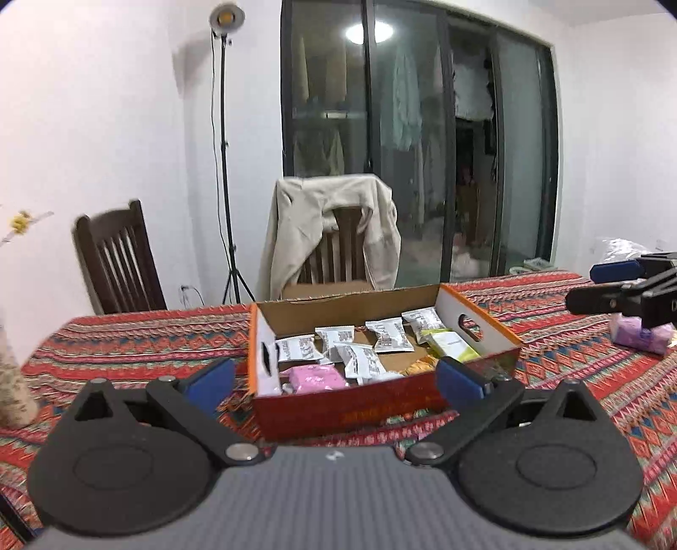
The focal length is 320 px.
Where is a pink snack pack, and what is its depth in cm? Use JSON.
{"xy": [309, 379], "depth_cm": 36.5}
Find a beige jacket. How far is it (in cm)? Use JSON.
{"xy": [301, 207], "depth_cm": 124.6}
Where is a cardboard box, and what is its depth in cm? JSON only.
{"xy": [283, 417], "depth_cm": 29.4}
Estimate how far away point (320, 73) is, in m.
1.763
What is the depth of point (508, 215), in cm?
230.3
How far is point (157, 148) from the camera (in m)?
1.188
